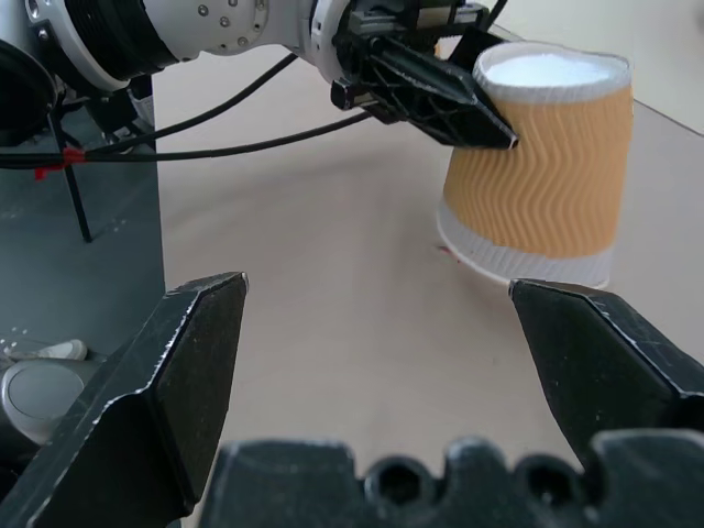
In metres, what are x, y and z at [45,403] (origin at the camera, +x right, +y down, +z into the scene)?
(-0.249, 0.120, 0.355)

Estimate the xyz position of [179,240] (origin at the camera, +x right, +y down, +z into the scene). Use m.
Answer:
(-0.113, -0.014, 0.297)

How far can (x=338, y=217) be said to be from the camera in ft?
0.974

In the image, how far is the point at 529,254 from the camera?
186 mm

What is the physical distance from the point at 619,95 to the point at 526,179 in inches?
1.64

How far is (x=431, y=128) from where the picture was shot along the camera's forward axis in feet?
0.571

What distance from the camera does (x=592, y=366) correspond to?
7.2 cm

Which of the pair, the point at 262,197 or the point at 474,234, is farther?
the point at 262,197

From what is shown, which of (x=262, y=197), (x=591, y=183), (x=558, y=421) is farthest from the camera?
(x=262, y=197)

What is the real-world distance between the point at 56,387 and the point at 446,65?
1.333 feet

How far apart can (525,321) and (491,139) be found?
0.087 meters

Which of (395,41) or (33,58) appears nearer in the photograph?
(395,41)

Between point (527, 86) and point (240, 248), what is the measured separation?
0.648ft

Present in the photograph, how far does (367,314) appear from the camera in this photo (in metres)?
0.240

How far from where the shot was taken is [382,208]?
0.298m

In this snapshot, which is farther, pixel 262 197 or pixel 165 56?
pixel 262 197

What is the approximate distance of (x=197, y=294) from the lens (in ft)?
0.242

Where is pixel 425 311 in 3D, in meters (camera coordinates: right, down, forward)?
(0.044, 0.028, 0.238)

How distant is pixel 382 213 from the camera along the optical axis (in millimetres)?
294

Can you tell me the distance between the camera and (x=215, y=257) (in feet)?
0.924

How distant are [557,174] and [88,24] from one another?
236 mm

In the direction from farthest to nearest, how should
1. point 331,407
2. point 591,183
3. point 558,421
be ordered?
point 331,407 > point 591,183 > point 558,421

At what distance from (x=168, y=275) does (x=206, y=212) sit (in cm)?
6.0
